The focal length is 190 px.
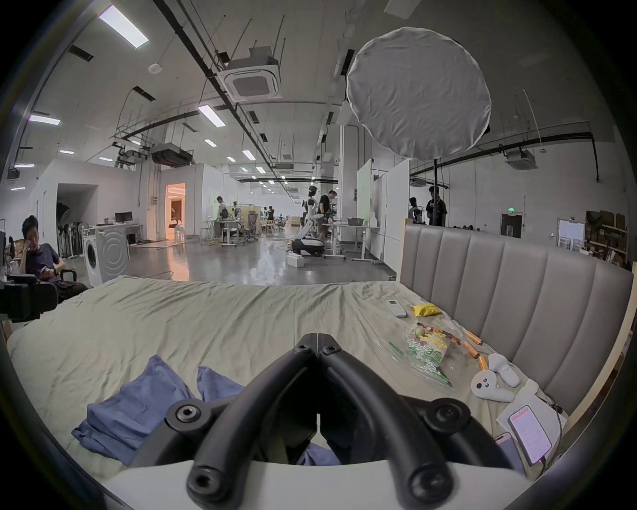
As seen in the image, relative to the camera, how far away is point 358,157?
18.599 feet

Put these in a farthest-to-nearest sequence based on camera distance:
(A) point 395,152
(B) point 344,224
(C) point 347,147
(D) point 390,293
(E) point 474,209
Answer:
(E) point 474,209 → (C) point 347,147 → (B) point 344,224 → (A) point 395,152 → (D) point 390,293

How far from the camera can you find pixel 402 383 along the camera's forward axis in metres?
0.350

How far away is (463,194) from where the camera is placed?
6.724 m

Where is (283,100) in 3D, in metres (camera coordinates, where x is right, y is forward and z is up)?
(-1.221, 4.949, 5.282)

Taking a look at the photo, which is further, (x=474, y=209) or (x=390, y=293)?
(x=474, y=209)

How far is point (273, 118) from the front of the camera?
5.809 meters

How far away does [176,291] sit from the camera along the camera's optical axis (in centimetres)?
78.4

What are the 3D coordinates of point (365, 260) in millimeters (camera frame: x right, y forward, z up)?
(963, 3823, -110)

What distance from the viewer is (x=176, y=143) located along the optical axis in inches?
194.01

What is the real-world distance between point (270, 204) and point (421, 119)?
22.587 feet

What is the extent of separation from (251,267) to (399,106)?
309.8 cm

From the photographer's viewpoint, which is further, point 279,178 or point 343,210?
point 279,178

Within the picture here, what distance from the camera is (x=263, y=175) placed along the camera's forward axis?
287.23 inches

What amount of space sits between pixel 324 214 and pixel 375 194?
122.9 cm

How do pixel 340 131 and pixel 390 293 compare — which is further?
pixel 340 131

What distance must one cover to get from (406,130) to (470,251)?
2.638 feet

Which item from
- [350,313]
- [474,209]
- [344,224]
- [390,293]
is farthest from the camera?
[474,209]

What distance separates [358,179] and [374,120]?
3.771 m

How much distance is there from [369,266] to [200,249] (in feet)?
14.488

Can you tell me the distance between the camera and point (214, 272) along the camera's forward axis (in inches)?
112.44

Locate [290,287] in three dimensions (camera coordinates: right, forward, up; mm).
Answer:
(-150, 965, -169)

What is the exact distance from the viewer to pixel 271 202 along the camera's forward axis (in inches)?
278.67
